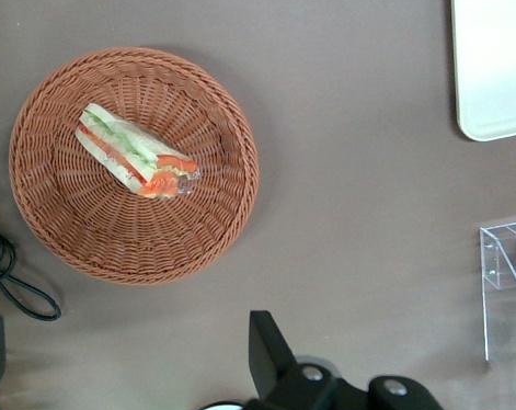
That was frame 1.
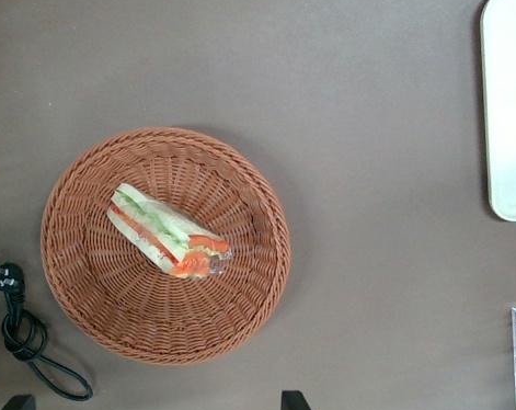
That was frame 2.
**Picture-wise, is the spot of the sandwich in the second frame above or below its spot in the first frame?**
below

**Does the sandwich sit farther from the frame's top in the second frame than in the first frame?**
yes

